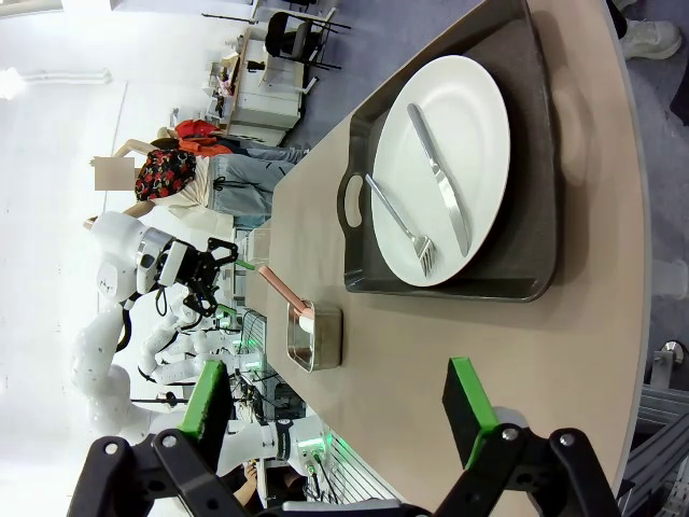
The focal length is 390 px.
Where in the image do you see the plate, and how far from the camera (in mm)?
(474, 141), 363 mm

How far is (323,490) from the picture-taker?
107.1 cm

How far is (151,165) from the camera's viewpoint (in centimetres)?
170.7

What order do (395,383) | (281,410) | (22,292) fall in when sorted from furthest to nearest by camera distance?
1. (22,292)
2. (281,410)
3. (395,383)

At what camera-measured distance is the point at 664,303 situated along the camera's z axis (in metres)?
0.829

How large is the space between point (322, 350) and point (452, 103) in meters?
0.437

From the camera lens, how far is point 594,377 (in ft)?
0.775

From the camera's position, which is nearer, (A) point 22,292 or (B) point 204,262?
(B) point 204,262

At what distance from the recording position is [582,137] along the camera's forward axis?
25.2 cm

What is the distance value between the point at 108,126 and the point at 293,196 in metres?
4.098

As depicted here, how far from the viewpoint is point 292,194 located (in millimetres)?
1049

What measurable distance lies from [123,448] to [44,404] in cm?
537.3

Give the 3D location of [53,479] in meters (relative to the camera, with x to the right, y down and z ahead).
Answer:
(-3.623, 2.661, 3.289)

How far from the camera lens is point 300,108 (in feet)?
13.713

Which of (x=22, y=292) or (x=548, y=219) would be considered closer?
(x=548, y=219)

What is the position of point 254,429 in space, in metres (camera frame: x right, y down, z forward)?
(-0.267, 0.479, 1.048)

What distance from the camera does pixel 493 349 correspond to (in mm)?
342

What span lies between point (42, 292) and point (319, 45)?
162.99 inches
